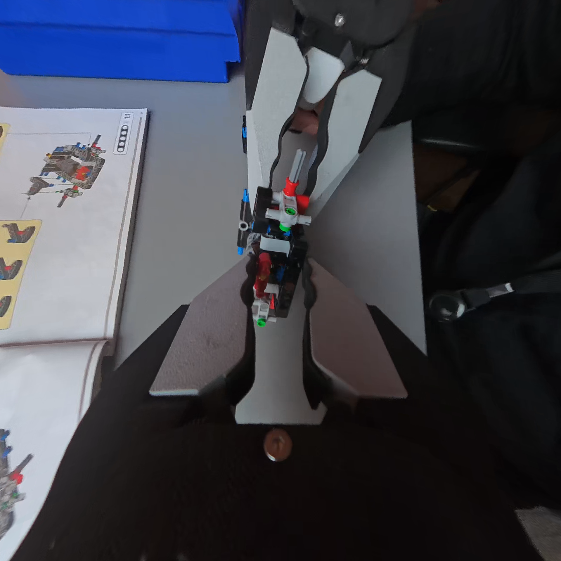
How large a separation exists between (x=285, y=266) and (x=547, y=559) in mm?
1321

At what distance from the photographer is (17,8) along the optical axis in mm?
226

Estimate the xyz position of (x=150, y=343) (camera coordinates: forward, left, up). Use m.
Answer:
(0.078, 0.043, -0.021)

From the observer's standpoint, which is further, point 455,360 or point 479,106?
point 479,106

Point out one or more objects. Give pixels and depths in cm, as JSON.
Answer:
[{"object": "manual", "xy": [69, 218], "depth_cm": 21.9}, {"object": "table", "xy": [188, 182], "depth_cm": 24.6}, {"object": "lego build", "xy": [273, 273], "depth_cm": 14.2}]

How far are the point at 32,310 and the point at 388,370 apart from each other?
10.26 inches

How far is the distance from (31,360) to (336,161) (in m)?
0.250

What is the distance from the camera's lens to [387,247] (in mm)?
234

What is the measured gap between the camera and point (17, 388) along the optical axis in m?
0.163

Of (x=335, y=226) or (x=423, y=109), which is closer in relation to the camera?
(x=335, y=226)

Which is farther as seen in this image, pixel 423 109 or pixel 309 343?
pixel 423 109

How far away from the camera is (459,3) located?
23.5 cm

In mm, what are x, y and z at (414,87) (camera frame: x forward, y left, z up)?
(256, -145, 210)

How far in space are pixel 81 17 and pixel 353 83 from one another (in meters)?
0.297

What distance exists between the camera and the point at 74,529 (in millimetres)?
39

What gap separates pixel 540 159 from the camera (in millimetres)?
215

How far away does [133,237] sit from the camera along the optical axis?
22.3 centimetres

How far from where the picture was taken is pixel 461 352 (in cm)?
22.6
